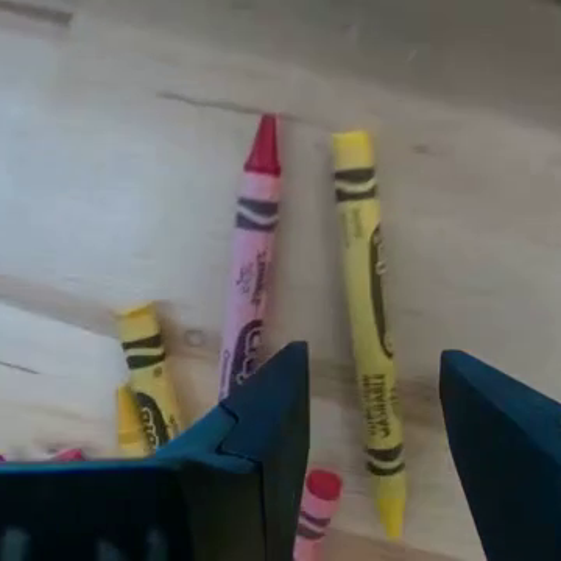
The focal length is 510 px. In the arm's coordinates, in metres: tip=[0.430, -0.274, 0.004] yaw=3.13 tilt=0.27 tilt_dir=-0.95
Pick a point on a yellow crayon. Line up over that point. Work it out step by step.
Yellow crayon: pixel (366, 296)
Spot straight below the gripper: (389, 362)
Error right in the picture ≈ -0.005 m
Error up in the picture ≈ 0.015 m
Picture right, in the arm's axes = (cos(yaw), sin(yaw)) = (cos(3.13), sin(3.13)) = (-1.000, 0.012)
Picture up, in the arm's axes = (-sin(yaw), cos(yaw)) = (-0.012, -1.000)
Move = error right · picture right + error up · picture up = -0.005 · (-1.000, 0.012) + 0.015 · (-0.012, -1.000) = (0.005, -0.015) m
Target = tip + move = (0.430, -0.274) + (0.005, -0.015) = (0.435, -0.289) m
Distance to move = √(0.005² + (-0.015)²) = 0.016 m
Lined up before moving (within 0.02 m)? 0.016 < 0.02, so yes
